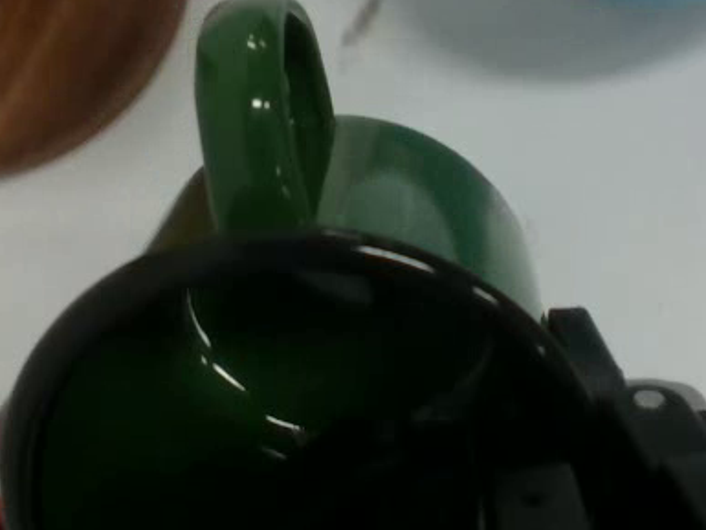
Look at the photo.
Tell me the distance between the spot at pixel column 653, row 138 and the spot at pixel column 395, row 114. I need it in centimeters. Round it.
8cm

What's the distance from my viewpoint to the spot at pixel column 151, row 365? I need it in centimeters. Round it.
19cm

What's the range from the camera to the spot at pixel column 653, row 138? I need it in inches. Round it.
13in

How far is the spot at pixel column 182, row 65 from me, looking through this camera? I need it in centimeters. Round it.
35cm

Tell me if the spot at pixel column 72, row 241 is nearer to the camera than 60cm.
yes

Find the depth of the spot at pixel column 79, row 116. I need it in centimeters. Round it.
34cm

